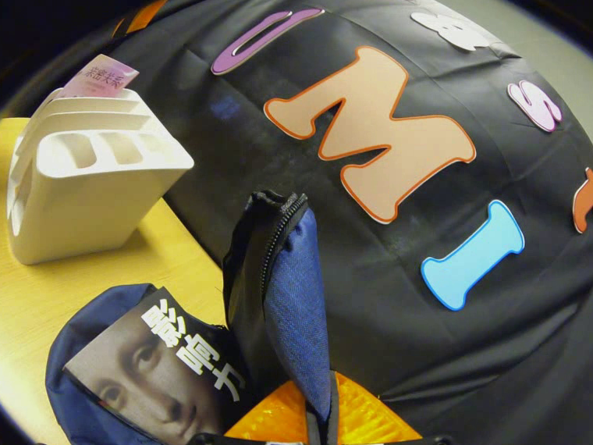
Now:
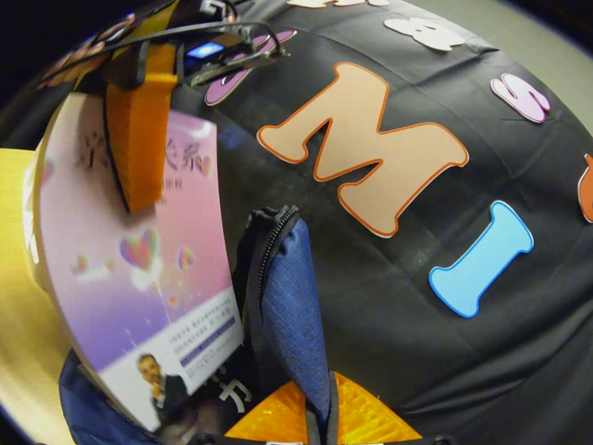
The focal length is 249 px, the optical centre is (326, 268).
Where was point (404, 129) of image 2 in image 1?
[416, 118]
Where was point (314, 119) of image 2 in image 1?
[325, 98]
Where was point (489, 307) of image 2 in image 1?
[475, 303]
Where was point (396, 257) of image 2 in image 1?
[391, 243]
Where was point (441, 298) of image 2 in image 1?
[430, 289]
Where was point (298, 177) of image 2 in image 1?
[301, 153]
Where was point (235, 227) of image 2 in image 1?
[225, 201]
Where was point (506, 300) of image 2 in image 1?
[491, 297]
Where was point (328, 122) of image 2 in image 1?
[341, 102]
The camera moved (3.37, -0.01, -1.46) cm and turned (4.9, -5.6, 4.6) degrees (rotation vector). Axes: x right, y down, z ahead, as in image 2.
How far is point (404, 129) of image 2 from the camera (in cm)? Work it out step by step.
Match in image 1: (416, 118)
Lens distortion: too large to triangulate
Estimated depth ≈ 40.5 cm
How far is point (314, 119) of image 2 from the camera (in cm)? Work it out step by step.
Match in image 1: (325, 98)
Lens distortion: too large to triangulate
Estimated depth ≈ 42.8 cm
